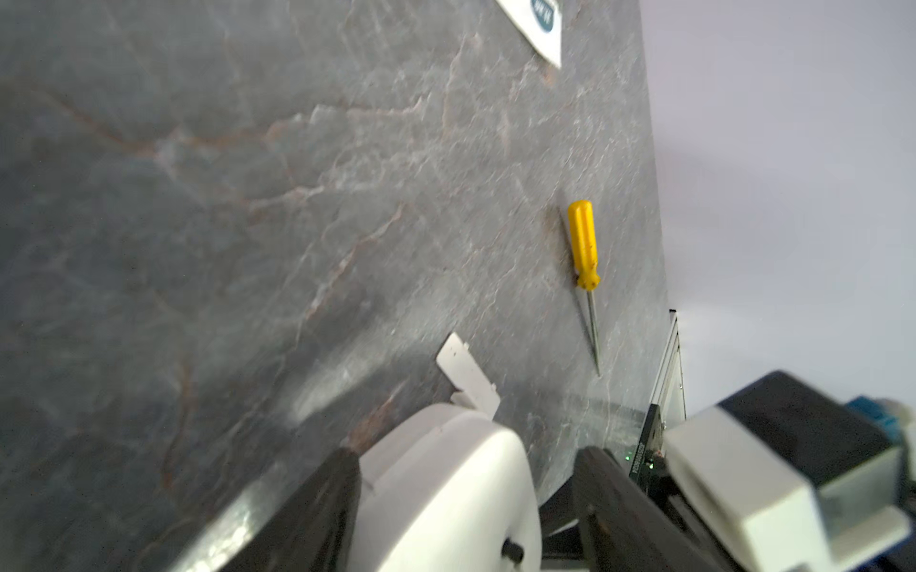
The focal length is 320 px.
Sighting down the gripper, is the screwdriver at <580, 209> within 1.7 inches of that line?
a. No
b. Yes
a
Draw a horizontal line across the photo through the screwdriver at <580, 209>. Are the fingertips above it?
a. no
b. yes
a
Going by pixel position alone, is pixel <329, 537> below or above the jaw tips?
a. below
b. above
a
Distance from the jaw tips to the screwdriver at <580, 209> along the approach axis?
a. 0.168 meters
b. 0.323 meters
a
